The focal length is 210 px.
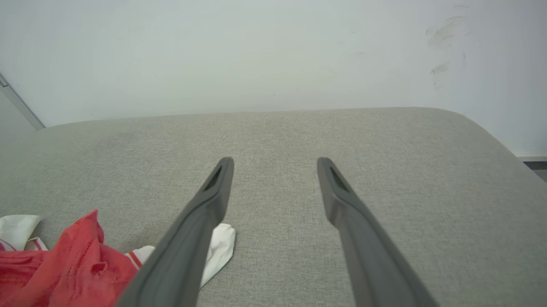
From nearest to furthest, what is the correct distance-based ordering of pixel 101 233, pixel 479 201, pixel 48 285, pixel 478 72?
pixel 48 285 < pixel 101 233 < pixel 479 201 < pixel 478 72

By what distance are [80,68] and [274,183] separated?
76.1cm

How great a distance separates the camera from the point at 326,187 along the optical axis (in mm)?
92

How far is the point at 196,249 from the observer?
6.5 cm

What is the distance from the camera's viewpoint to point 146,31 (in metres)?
0.545

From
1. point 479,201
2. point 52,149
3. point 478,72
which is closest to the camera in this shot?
point 479,201

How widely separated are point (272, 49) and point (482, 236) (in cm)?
53.6

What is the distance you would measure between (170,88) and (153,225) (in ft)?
1.678

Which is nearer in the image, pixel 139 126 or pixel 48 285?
pixel 48 285

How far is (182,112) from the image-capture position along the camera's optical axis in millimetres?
684

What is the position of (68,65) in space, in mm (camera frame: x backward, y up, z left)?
(-625, 271, 642)

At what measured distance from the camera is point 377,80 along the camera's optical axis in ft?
1.842

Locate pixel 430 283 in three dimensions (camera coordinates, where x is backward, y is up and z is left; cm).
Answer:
(-17.9, -11.9, -14.1)

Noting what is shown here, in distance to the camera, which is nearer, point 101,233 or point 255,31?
point 101,233

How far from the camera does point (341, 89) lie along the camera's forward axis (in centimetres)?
58.8

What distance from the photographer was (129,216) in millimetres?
259

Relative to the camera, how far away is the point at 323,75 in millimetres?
570

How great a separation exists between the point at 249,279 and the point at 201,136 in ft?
0.887

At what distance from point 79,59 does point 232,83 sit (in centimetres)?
48.1

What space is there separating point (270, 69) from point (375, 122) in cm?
32.2

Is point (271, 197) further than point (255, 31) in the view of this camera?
No

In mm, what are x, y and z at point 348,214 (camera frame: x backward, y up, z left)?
(-78, -24, -29)

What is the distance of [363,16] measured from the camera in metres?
0.481
